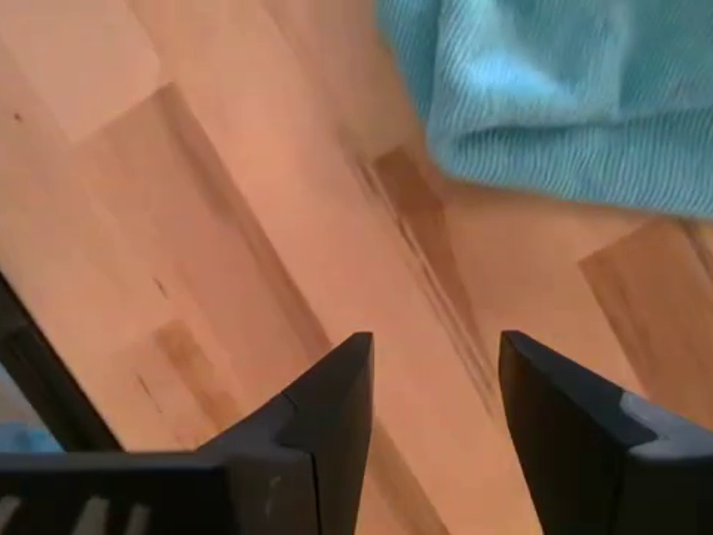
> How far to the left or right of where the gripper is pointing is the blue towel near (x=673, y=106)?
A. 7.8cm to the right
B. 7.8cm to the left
A
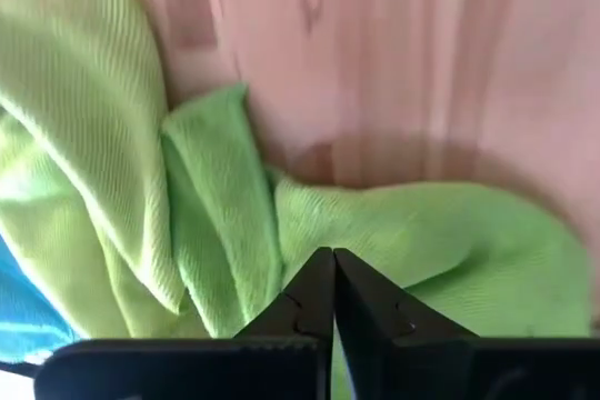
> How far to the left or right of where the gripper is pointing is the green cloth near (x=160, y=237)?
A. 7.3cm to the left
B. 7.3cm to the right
A
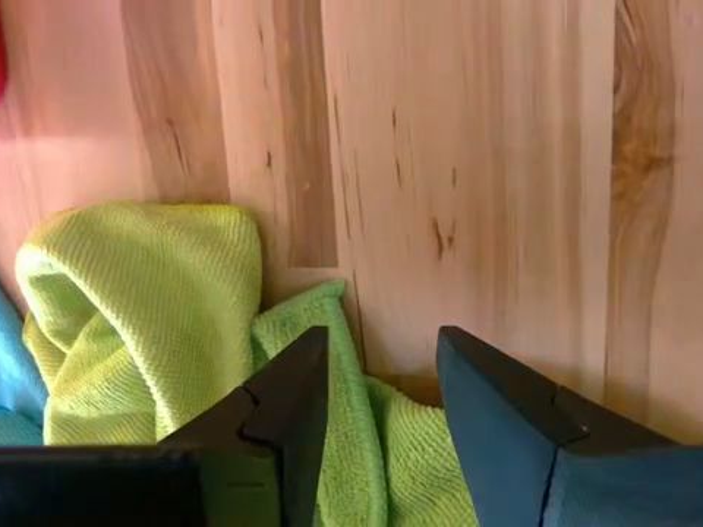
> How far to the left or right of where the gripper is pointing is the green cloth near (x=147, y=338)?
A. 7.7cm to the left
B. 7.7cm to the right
A
